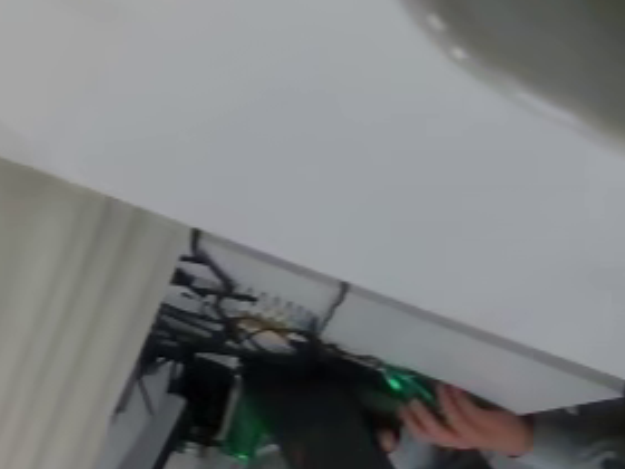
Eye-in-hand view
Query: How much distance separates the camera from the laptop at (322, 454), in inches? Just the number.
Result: 72
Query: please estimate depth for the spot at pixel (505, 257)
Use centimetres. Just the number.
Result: 59
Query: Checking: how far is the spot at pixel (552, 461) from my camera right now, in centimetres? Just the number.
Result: 166
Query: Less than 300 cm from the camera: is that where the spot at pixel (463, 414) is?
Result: Yes
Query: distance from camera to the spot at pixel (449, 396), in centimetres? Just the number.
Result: 156
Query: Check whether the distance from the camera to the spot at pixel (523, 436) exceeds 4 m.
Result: No
